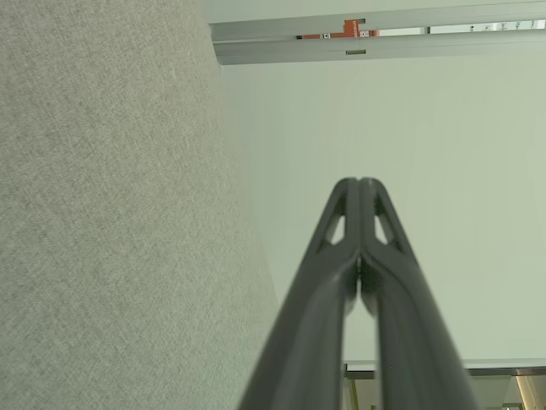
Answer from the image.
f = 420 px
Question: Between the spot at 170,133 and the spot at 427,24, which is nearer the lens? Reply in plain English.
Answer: The spot at 170,133 is the nearer one.

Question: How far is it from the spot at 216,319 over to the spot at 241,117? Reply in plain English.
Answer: Close to 50.8 centimetres.

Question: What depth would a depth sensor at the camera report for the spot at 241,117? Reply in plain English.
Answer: I'd estimate 80.9 centimetres.

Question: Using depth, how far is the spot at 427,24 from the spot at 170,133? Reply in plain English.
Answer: Estimated: 52.8 centimetres.

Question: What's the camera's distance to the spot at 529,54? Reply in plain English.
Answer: Its depth is about 61.9 centimetres.

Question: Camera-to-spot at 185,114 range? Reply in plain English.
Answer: Approximately 32.2 centimetres.

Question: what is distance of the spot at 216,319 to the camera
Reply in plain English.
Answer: The camera is 37.7 centimetres from the spot at 216,319.

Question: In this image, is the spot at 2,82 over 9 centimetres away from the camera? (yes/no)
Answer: Yes.

